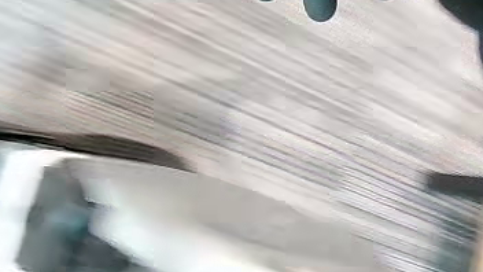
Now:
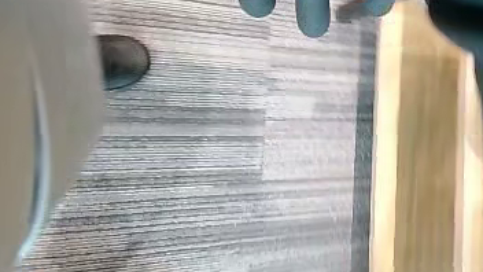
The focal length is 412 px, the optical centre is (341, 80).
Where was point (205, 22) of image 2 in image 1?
[268, 153]
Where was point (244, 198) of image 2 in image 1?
out of view
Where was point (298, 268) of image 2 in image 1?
out of view
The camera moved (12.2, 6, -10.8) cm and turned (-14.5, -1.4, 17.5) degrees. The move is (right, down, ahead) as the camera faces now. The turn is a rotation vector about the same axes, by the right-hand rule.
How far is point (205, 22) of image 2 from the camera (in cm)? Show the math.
In image 1: (268, 153)
Lens distortion: small
With the camera's turn undone = (268, 153) rotated by (14.5, 1.4, -17.5) degrees = (289, 66)
Disparity in x = 289 − 205 = 84 px
Pixels from centre = 289 − 341 = -52 px
Depth = (focal length × move right − pixels from centre × move ahead) / disparity = (412 × 12.2 − (-52) × (-10.8)) / 84 = (5026.4 − 561.6) / 84 = 4464.8 / 84 = 53.2 cm
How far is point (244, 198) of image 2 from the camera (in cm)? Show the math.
In image 1: out of view, so can't triangulate
Depth ≈ 55.3 cm
